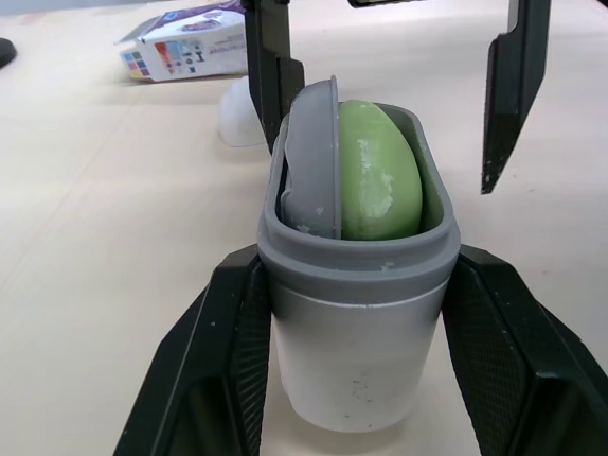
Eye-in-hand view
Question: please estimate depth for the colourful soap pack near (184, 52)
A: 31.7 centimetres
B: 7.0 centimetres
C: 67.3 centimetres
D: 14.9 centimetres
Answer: A

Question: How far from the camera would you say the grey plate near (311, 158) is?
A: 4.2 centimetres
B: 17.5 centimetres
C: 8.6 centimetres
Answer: C

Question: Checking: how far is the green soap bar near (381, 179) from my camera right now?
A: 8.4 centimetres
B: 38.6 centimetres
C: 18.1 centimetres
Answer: A

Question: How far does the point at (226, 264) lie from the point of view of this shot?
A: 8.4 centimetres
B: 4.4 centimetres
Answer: A

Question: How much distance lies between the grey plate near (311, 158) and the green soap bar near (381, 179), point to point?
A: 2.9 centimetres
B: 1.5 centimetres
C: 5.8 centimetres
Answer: B

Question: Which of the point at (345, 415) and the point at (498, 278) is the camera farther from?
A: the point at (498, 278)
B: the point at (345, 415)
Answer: B

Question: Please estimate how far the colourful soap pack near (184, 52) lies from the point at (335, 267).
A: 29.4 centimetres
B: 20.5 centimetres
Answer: A

